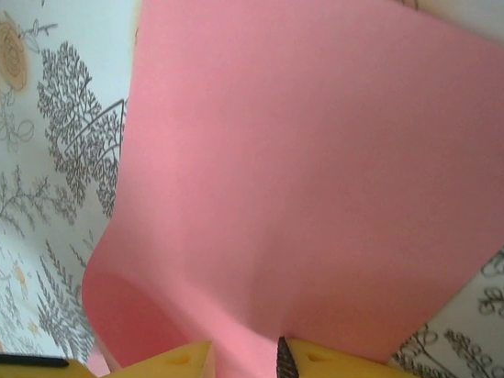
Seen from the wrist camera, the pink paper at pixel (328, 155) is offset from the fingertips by 1.5 cm to the right.
